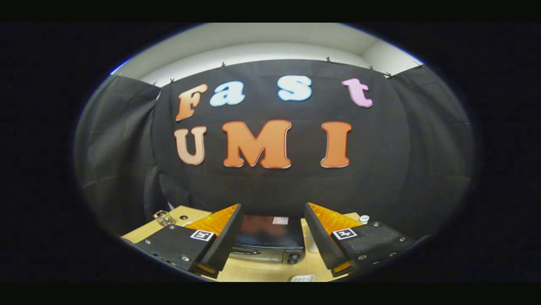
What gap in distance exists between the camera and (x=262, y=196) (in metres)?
0.89

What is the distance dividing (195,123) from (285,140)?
724 mm

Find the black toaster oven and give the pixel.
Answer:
(270, 239)

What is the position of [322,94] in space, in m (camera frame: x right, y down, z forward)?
(0.327, -0.475, 0.802)

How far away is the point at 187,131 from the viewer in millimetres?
934

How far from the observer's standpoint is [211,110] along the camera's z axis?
0.90m

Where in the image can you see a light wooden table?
[261, 271]

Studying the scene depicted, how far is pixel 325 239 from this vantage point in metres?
0.07

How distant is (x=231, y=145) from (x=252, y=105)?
0.34 metres

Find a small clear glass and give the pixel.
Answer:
(163, 217)

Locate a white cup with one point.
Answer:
(311, 242)

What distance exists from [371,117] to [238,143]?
987 millimetres

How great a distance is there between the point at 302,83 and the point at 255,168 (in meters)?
0.74

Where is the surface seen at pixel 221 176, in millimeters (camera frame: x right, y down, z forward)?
(-378, 172, 916)

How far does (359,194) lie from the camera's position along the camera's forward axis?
2.662ft

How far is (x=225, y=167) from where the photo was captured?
90.7 centimetres

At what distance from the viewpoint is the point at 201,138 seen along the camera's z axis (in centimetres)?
91.7

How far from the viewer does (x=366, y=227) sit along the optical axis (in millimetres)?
69
